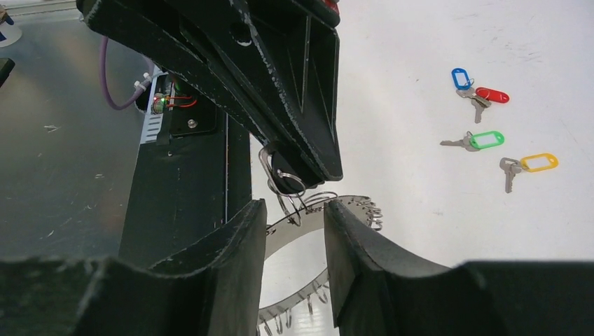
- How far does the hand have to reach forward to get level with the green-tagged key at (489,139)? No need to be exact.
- 9 inches.
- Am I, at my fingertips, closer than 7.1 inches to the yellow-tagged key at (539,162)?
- No.
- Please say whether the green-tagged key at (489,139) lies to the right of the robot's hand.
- Yes.
